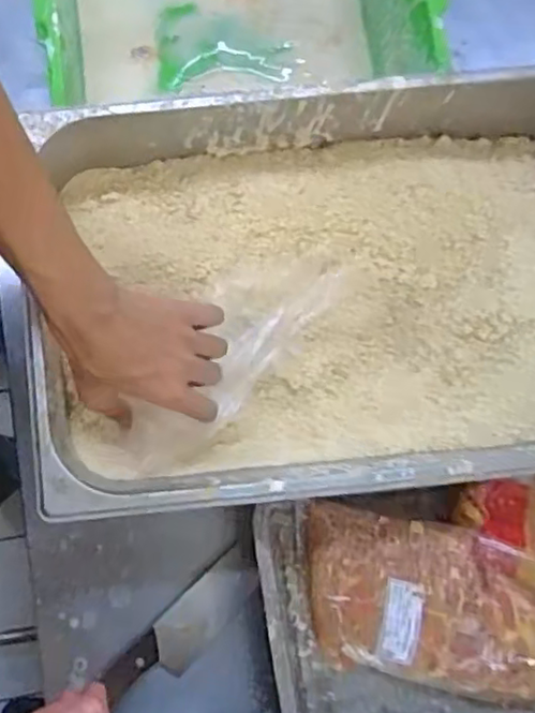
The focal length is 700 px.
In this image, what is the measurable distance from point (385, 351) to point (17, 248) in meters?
0.39

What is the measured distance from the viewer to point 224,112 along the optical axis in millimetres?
587

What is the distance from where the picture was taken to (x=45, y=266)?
1.474ft

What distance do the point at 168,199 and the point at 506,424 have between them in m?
0.36

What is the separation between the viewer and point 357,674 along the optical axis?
2.159ft

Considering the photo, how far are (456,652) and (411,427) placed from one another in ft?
0.62

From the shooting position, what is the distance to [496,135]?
0.72 m

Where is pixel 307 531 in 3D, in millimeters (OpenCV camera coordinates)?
(29, 153, 653)

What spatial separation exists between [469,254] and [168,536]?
0.39 m

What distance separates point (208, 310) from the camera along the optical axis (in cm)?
56.7

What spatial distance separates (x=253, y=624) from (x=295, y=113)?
445mm

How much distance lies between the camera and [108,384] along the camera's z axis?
1.738ft

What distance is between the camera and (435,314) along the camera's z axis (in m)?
0.71

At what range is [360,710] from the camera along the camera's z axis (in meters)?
0.65

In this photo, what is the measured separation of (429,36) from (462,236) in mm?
187

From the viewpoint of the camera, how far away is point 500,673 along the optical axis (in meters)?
0.66

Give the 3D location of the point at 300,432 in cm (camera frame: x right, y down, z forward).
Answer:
(2.5, 6.8, 66.9)

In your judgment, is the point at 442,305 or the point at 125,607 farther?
the point at 442,305

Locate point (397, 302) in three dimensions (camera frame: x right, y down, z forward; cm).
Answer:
(11.8, -5.4, 71.5)
